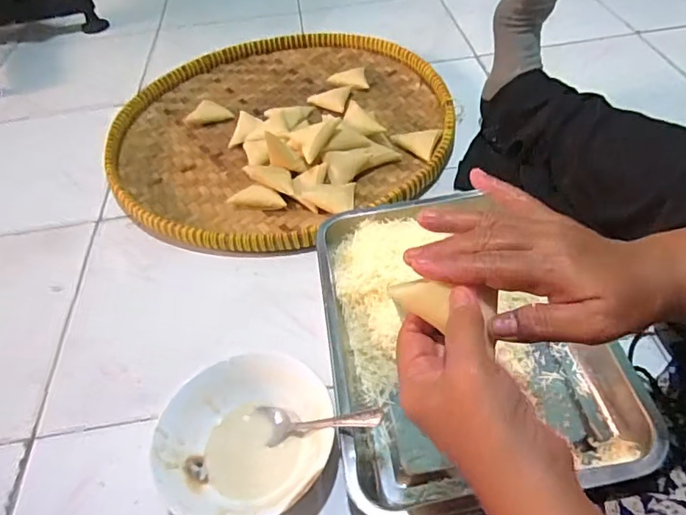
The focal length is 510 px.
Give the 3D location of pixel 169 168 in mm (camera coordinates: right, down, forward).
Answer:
(-251, -129, 762)

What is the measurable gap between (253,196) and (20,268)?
291mm

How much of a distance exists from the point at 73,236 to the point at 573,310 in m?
0.62

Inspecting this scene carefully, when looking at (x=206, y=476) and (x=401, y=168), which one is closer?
(x=206, y=476)

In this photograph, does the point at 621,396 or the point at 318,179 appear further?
the point at 318,179

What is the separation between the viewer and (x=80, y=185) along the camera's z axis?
76.2cm

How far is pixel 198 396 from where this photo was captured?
1.546 feet

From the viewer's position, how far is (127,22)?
118.8 cm

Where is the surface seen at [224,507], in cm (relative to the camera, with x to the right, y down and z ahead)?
(-9.3, 19.7, 41.1)

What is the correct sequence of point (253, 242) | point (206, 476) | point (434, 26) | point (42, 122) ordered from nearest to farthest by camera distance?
point (206, 476) < point (253, 242) < point (42, 122) < point (434, 26)

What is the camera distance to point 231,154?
781mm

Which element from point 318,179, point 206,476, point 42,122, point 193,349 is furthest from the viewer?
point 42,122

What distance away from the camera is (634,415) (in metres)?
0.43

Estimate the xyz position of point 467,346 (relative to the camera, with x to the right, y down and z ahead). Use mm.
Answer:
(66, 47, 265)

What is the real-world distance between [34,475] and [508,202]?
466mm

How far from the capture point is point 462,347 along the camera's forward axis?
0.872 feet

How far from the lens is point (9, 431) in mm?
514

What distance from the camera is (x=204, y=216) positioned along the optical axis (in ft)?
2.27

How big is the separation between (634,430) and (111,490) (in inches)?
17.91

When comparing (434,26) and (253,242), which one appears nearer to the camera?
(253,242)

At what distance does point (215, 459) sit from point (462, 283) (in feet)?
0.94

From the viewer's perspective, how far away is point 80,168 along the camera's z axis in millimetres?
782

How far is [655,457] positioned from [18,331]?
63.9 centimetres
